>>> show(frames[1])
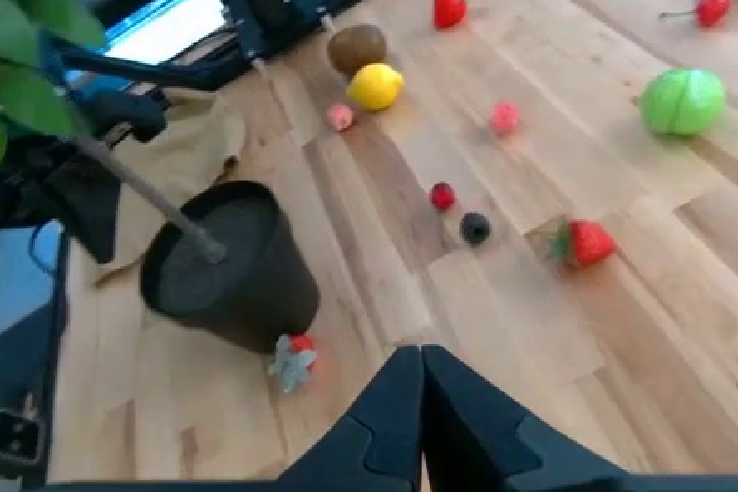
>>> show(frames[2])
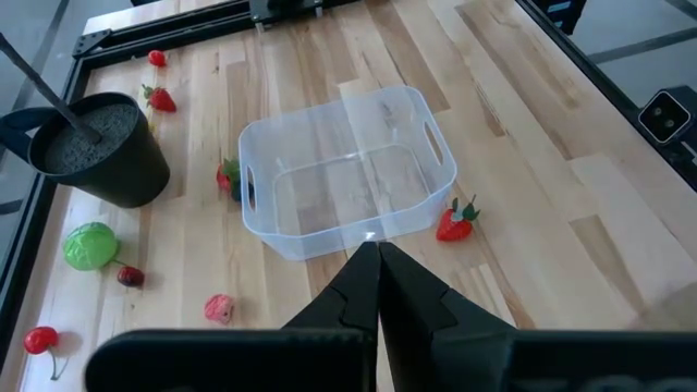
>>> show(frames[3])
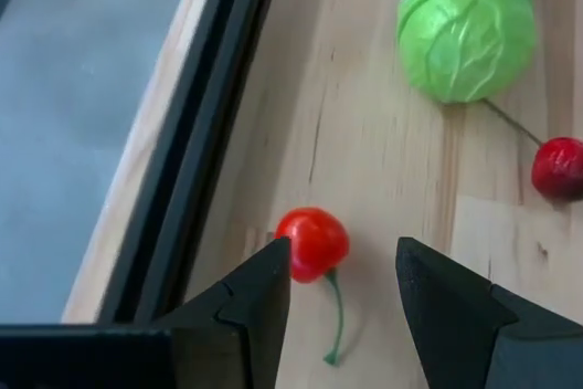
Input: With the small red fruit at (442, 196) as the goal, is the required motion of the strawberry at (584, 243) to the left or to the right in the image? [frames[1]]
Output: left
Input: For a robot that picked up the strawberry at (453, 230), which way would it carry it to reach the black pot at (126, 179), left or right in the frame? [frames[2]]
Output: left
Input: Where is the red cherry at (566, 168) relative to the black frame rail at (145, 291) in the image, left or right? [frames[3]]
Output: right
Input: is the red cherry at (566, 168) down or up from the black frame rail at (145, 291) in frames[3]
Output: up
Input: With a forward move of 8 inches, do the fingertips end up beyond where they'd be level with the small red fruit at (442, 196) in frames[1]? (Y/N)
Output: N
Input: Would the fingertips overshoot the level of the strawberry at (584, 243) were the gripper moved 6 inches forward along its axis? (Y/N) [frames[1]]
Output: N
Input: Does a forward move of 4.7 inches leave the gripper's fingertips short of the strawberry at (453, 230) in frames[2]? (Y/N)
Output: Y
